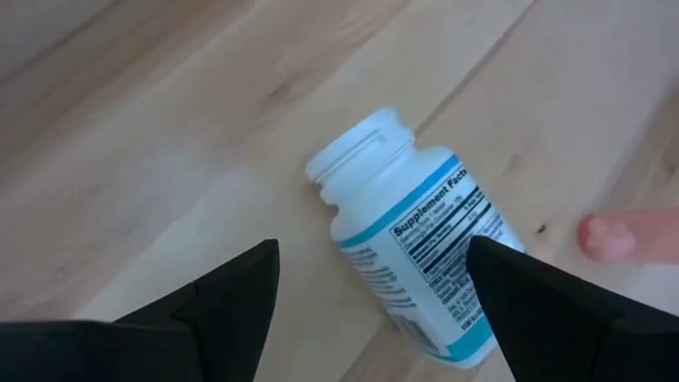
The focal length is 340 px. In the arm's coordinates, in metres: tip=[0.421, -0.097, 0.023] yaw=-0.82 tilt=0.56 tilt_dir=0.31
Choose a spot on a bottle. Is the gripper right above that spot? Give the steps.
Bottle: pixel (404, 192)
Spot straight below the gripper: (374, 254)
Error right in the image: about 0.006 m
Error up in the image: about 0.019 m
Image right, in the arm's axes = (cos(yaw), sin(yaw)) = (cos(-0.82), sin(-0.82)) = (0.682, -0.731)
Image up, in the arm's axes = (-sin(yaw), cos(yaw)) = (0.731, 0.682)
Move = error right * image right + error up * image up = 0.006 * (0.682, -0.731) + 0.019 * (0.731, 0.682) = (0.018, 0.009) m
Goal = tip + move = (0.421, -0.097) + (0.018, 0.009) = (0.439, -0.088) m
Length of the move = sqrt(0.018^2 + 0.009^2) = 0.02012 m
Lined up (within 0.02 m)? 0.02012 >= 0.02, so no
